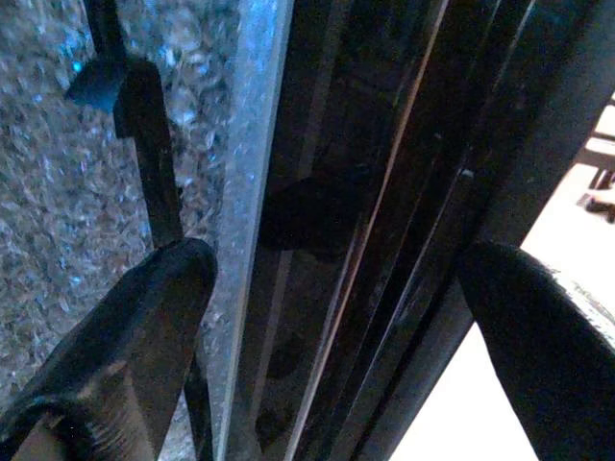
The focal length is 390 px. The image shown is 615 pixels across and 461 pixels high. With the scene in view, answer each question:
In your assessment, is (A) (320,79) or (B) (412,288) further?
(B) (412,288)

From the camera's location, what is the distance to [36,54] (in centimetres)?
7.5

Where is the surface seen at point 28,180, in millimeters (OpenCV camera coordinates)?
(-68, -12, 94)

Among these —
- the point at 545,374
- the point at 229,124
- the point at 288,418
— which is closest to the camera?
the point at 545,374

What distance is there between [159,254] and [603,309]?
0.082 metres

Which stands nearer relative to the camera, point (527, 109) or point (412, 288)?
point (527, 109)

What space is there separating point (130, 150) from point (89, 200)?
0.55 inches

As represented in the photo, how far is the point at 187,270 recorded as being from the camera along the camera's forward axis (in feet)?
0.251

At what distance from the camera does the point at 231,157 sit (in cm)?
9.1

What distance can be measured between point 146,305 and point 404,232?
70 mm

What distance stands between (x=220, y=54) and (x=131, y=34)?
0.058 feet

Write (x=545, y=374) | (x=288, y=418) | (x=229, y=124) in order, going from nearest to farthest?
(x=545, y=374), (x=229, y=124), (x=288, y=418)

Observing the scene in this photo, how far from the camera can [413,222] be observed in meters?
0.104

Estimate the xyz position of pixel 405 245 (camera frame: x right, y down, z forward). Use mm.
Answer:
(27, 5, 107)

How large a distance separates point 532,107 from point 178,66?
0.075 m

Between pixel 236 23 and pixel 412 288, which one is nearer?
pixel 236 23

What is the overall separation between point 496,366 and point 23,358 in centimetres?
14.1

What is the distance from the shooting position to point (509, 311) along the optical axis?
74 millimetres

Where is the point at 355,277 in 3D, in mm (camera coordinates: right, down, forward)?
(14, 14, 113)

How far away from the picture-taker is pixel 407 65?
8.1 centimetres

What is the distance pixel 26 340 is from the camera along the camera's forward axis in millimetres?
119

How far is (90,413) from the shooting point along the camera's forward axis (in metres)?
0.048

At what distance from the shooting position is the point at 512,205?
0.268 feet
